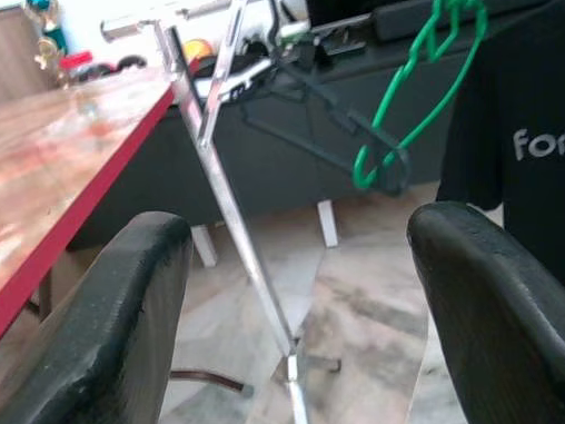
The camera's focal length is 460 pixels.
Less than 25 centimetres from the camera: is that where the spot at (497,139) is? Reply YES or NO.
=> NO.
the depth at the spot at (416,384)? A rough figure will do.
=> 98 centimetres.
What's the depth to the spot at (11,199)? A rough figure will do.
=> 42 centimetres.
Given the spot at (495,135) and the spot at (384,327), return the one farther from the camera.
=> The spot at (384,327).
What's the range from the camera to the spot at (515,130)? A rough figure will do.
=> 55 centimetres.
